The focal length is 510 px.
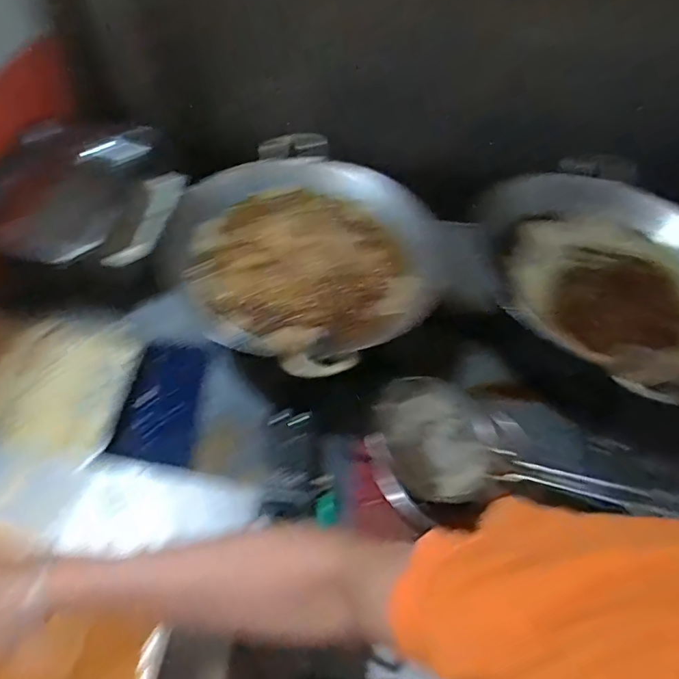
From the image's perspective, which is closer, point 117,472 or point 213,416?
point 117,472

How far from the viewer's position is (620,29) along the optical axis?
56.1cm

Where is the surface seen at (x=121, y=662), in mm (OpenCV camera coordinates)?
(-215, 312, 511)

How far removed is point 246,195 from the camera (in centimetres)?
96.0

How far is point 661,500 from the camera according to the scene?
809 millimetres

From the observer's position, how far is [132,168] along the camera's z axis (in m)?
1.034

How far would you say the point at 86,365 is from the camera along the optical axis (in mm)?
873

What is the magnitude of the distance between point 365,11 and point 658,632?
0.948 m

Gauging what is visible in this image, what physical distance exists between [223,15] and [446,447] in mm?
936

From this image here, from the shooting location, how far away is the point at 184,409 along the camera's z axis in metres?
0.920

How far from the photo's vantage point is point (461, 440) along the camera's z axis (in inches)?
35.73

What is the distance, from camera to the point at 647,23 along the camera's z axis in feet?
1.702

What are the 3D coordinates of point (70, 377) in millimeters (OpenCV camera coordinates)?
(-475, 68, 853)

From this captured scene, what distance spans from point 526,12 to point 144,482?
81.7 centimetres

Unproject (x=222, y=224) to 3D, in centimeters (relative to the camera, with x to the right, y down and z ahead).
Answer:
(-23.6, -23.1, 97.4)

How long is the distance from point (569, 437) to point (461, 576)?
68.0 cm

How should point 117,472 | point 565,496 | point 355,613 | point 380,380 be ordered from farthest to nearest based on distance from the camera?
point 380,380 > point 565,496 > point 117,472 > point 355,613

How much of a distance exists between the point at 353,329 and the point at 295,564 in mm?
485

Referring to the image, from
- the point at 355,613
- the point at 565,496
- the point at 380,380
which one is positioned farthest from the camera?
the point at 380,380

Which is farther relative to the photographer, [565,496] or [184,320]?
[184,320]

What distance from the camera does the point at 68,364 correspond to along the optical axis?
0.864 m

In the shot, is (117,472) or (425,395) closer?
(117,472)

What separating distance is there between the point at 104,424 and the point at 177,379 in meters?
0.145
